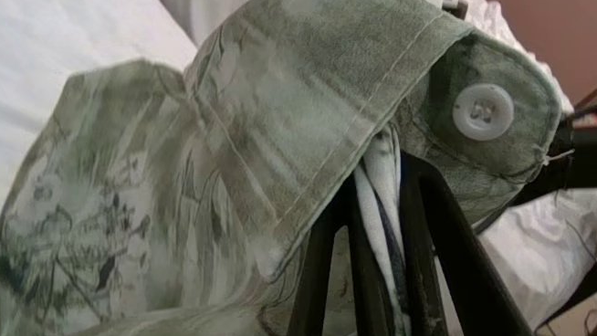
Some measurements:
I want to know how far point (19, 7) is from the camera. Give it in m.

Around 0.696 m.

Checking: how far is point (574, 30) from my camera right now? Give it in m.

About 3.102 m.

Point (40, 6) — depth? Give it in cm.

Roughly 71.7 cm.

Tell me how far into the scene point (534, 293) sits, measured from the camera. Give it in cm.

Roughly 119.9 cm from the viewpoint.

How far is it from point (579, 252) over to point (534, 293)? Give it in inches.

I get 12.5 in.

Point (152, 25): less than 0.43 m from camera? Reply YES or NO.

NO

